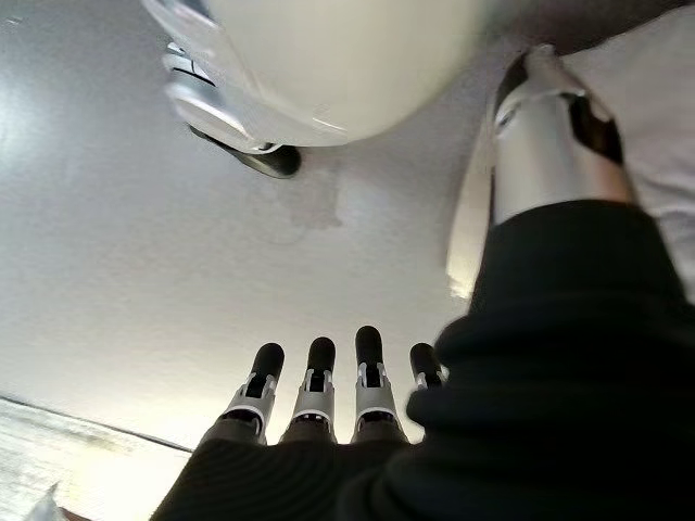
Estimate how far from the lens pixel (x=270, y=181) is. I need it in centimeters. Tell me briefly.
The z-distance from the camera to pixel (x=270, y=181) is 58.6 cm.
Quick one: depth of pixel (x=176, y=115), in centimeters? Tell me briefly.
In this image, the depth of pixel (x=176, y=115) is roughly 56.6 cm.
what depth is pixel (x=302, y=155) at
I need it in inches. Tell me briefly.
The camera sees pixel (x=302, y=155) at a depth of 23.0 in.
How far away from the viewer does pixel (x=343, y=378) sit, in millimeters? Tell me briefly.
Pixel (x=343, y=378) has a depth from the camera of 675 mm.
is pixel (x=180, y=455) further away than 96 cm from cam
no
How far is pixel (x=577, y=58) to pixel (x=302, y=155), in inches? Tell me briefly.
Measured in 3D, the distance from pixel (x=577, y=58) to pixel (x=302, y=155) is 16.1 in.
